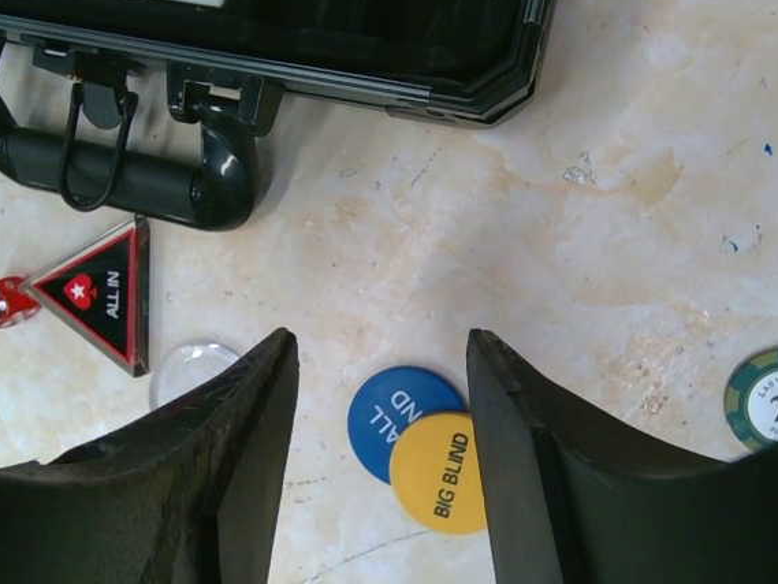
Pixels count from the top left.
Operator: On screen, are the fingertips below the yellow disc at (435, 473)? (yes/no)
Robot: no
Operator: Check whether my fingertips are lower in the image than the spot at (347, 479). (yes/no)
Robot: no
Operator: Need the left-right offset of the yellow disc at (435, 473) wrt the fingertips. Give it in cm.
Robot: 1.7 to the right
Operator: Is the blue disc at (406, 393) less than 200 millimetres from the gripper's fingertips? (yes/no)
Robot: yes
